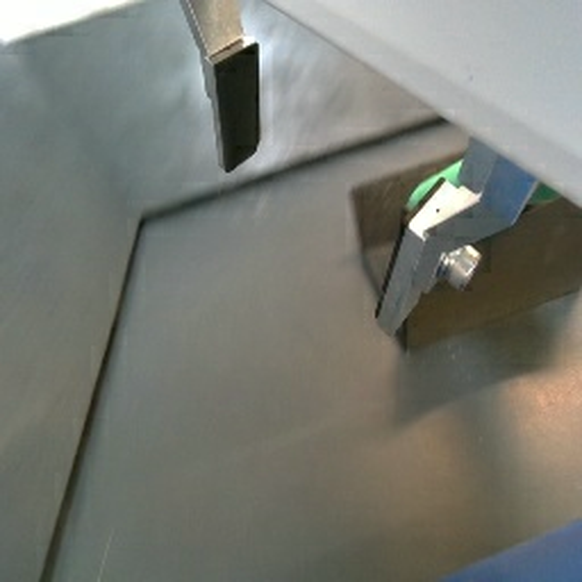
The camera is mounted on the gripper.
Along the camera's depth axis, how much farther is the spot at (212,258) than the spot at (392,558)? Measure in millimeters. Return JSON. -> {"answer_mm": 173}
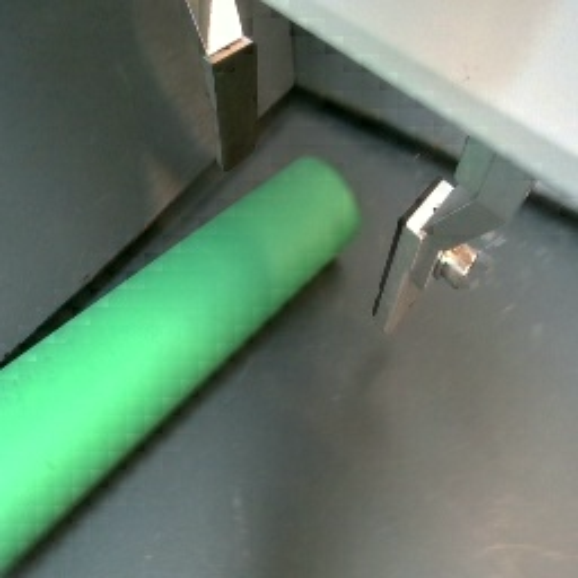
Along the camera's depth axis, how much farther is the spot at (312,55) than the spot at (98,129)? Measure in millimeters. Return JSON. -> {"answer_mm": 78}
